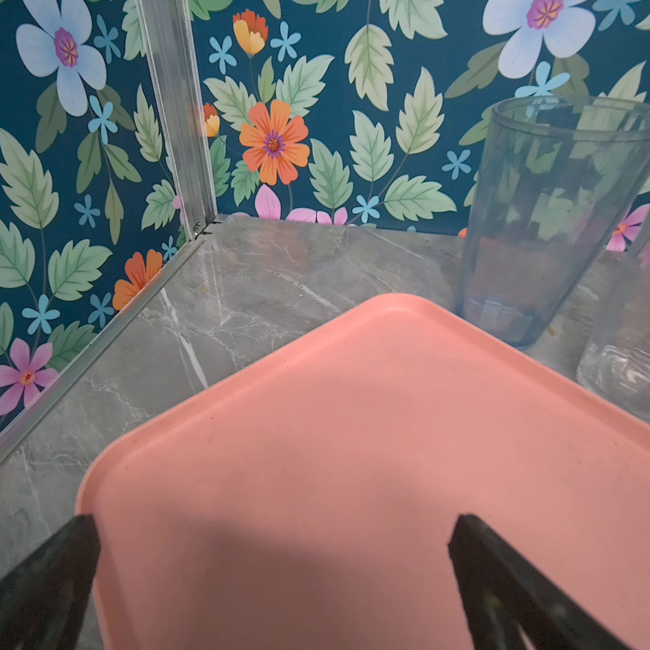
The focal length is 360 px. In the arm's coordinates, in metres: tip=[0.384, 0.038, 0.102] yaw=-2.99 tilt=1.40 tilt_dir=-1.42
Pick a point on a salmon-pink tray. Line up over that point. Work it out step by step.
Salmon-pink tray: pixel (278, 504)
Going straight down, the gripper lands at: (290, 649)
Gap right in the image ~ -0.006 m
Gap up in the image ~ 0.056 m
Image right, in the arm's axes = (cos(yaw), sin(yaw)) = (cos(-2.99), sin(-2.99)) = (-0.989, -0.151)
Image up, in the arm's axes = (-sin(yaw), cos(yaw)) = (0.151, -0.989)
Move = gap right * image right + gap up * image up = -0.006 * (-0.989, -0.151) + 0.056 * (0.151, -0.989) = (0.014, -0.054) m
New position = tip + move = (0.384, 0.038) + (0.014, -0.054) = (0.398, -0.016) m
Distance to move = sqrt(0.014**2 + (-0.054)**2) = 0.056 m
Lined up to begin with (within 0.02 m)? 0.056 >= 0.02, so no
